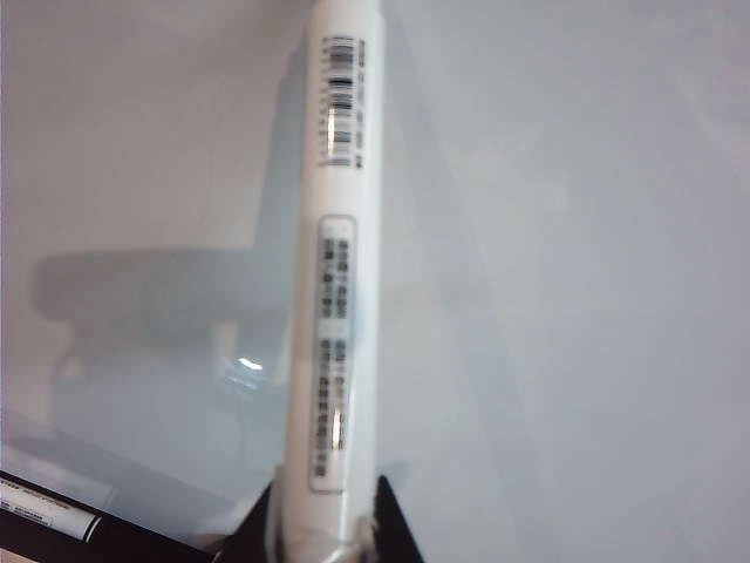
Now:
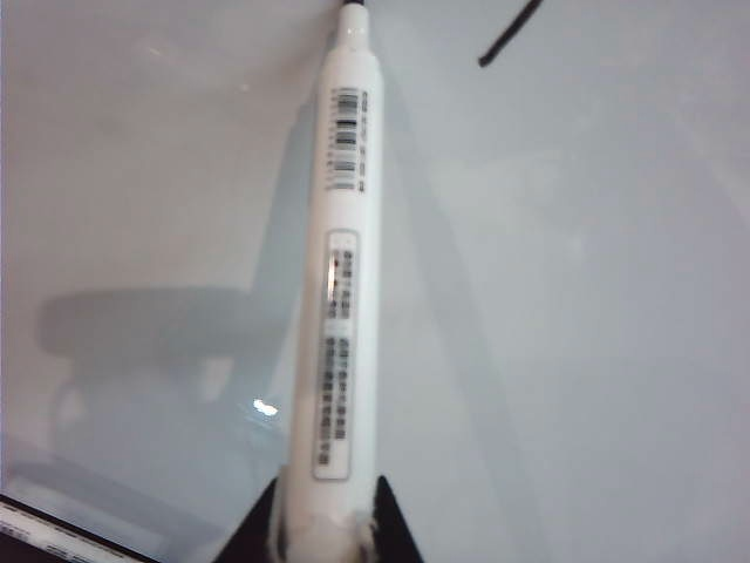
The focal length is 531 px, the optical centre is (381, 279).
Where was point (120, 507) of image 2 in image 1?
[56, 460]
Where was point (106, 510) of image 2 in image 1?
[43, 464]
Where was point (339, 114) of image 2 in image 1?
moved
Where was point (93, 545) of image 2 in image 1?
[36, 499]
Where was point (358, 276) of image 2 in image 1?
moved
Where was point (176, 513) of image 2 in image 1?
[112, 466]
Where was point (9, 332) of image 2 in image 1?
out of view
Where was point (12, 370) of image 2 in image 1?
out of view
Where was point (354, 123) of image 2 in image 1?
moved
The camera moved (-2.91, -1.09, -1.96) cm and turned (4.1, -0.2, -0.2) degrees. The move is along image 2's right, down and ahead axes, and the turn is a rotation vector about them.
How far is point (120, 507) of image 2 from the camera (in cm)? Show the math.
In image 1: (56, 460)
Lens distortion: small
With the camera's turn undone = (56, 460) rotated by (-4.1, 0.2, 0.2) degrees = (49, 502)
Disparity in x = 49 − 120 = -71 px
Pixels from centre = 49 − 381 = -332 px
Depth = (focal length × move right − pixels from centre × move ahead) ÷ disparity = (531 × (-2.91) − (-332) × (-1.96)) ÷ (-71) = (-1545.21 − 650.72) ÷ (-71) = -2195.93 ÷ (-71) = 30.9 cm
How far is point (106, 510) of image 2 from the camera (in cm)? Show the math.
In image 1: (43, 464)
Lens distortion: small
With the camera's turn undone = (43, 464) rotated by (-4.1, 0.2, 0.2) degrees = (35, 506)
Disparity in x = 35 − 106 = -71 px
Pixels from centre = 35 − 381 = -346 px
Depth = (focal length × move right − pixels from centre × move ahead) ÷ disparity = (531 × (-2.91) − (-346) × (-1.96)) ÷ (-71) = (-1545.21 − 678.16) ÷ (-71) = -2223.37 ÷ (-71) = 31.3 cm
